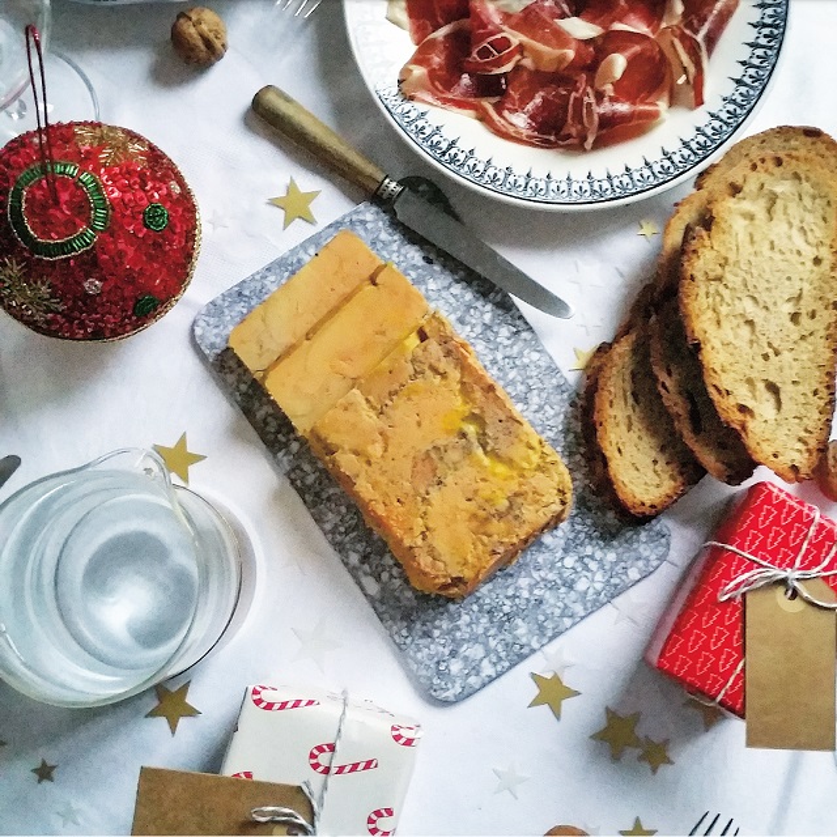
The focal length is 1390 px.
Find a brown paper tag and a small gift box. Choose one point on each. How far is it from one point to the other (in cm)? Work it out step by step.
Brown paper tag: at (209, 803), depth: about 66.2 cm
Small gift box: at (327, 753), depth: about 68.9 cm
Offset across the image: about 5.7 cm
Depth offset = 68.9 - 66.2 = 2.7 cm
Straight-line distance = sqrt(offset across the image^2 + depth offset^2) = sqrt(5.7^2 + 2.7^2) = 6.3 cm
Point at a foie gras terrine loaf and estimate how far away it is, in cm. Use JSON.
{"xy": [407, 421], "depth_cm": 71.3}
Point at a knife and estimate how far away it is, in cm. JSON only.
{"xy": [402, 200], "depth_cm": 75.5}
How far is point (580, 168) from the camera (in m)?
0.750
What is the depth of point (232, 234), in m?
0.765
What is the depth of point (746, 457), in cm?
72.4
